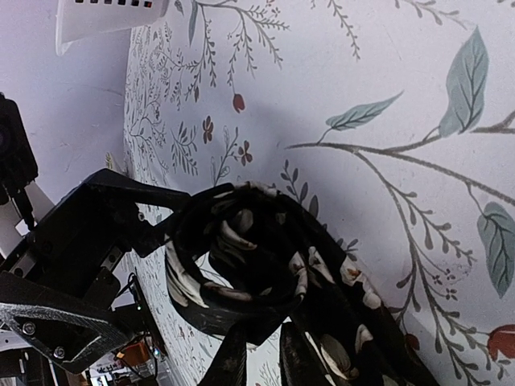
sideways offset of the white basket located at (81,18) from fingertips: 155 mm left
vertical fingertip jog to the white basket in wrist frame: 150 mm up
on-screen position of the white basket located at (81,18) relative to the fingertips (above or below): above
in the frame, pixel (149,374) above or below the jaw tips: below
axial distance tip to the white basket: 158 mm
